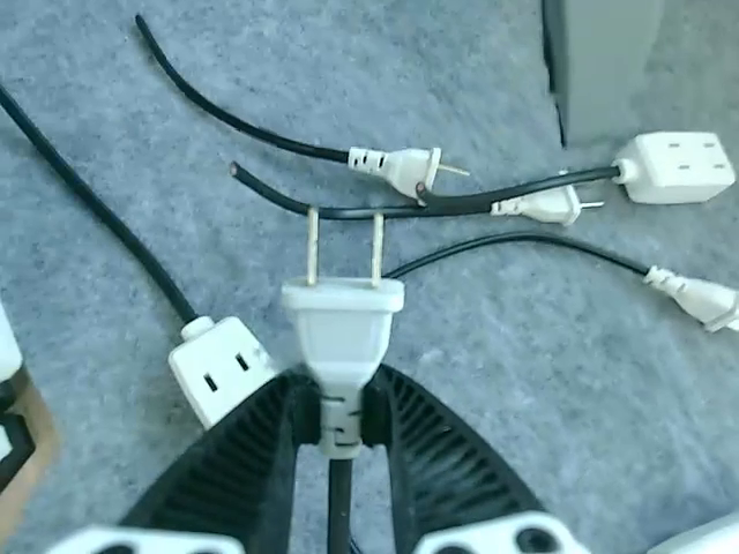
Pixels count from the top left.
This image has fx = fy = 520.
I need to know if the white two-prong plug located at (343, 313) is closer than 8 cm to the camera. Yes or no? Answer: no
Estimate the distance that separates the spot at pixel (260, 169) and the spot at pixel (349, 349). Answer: Straight line: 13.9 cm.
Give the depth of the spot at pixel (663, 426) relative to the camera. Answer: Maybe 21.4 cm.
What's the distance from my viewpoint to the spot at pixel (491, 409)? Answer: Maybe 20.6 cm.
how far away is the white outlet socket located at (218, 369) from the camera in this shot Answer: Maybe 17.8 cm.
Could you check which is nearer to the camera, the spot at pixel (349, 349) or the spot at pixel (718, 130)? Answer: The spot at pixel (349, 349), I think.
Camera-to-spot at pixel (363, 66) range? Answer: Around 26.2 cm.
